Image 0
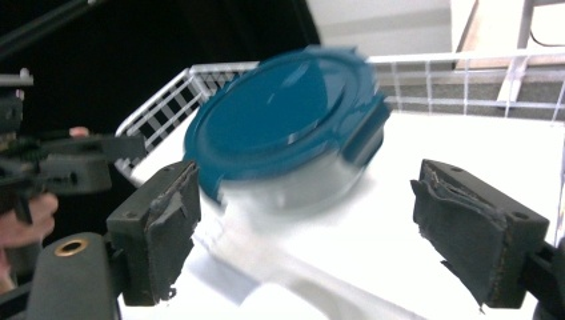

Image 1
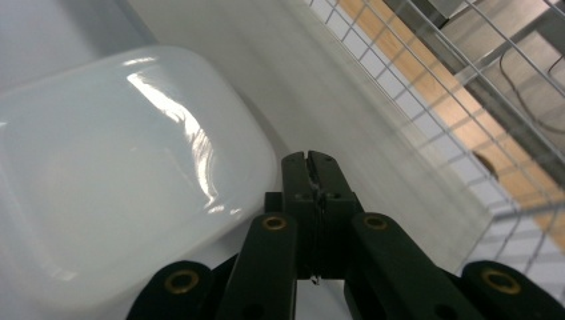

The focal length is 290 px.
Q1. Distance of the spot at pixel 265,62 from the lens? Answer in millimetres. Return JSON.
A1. {"value_mm": 244}

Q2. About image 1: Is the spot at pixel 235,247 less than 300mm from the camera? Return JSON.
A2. {"value": true}

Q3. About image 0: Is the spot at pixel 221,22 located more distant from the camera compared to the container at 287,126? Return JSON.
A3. {"value": true}

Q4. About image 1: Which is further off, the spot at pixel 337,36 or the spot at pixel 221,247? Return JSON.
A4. {"value": "spot at pixel 337,36"}

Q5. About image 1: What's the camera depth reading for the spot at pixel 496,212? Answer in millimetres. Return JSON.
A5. {"value_mm": 255}

